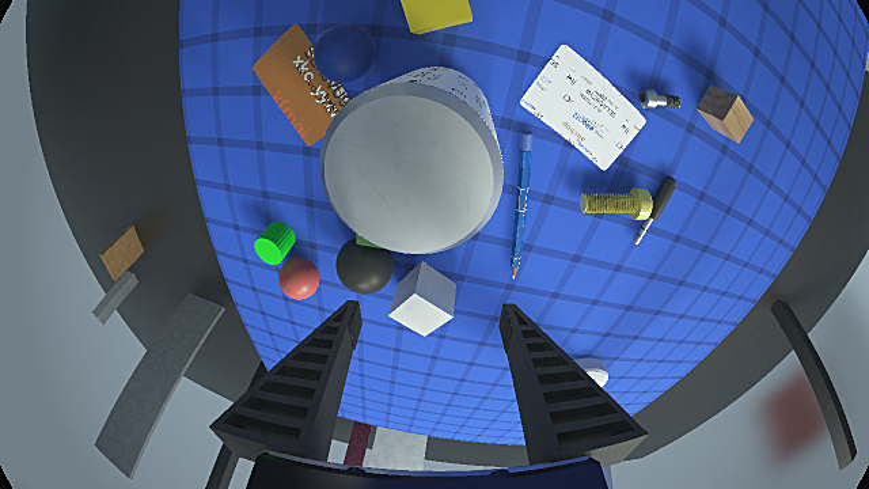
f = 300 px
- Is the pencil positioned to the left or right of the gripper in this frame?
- Right.
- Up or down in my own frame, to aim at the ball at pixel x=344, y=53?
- Up.
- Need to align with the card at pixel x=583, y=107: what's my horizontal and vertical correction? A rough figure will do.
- Right by 11 cm and up by 10 cm.
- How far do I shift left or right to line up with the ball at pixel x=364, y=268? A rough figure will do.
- Left by 5 cm.
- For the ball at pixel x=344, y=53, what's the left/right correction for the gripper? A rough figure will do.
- Left by 5 cm.
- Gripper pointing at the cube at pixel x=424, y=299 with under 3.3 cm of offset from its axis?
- Nope.
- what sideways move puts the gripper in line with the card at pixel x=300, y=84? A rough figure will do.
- Left by 10 cm.
